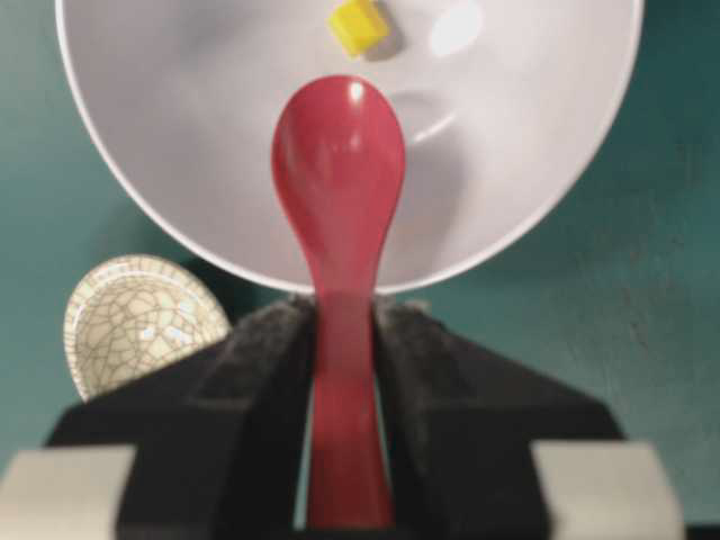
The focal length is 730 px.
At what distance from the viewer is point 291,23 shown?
254 mm

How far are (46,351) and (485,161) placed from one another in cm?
20.0

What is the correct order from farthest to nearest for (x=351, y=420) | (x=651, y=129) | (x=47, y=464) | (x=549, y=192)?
(x=651, y=129)
(x=549, y=192)
(x=351, y=420)
(x=47, y=464)

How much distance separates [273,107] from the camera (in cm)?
25.9

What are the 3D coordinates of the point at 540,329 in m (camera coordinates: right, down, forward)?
(0.073, 0.019, 0.288)

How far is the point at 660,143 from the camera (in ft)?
0.86

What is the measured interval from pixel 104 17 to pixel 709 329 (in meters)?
0.24

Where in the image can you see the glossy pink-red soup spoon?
[336, 168]

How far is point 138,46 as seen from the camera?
222mm

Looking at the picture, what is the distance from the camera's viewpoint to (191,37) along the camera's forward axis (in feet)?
0.78

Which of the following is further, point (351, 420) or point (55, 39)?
point (55, 39)

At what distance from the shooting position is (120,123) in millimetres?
216

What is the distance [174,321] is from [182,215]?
0.09 meters

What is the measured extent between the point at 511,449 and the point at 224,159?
0.604 ft

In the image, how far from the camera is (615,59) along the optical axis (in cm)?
20.1

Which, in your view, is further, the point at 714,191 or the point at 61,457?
the point at 714,191

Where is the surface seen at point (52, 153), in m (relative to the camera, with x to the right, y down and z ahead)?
(-0.117, -0.049, 0.283)

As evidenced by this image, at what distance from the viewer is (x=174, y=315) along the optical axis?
0.30 m
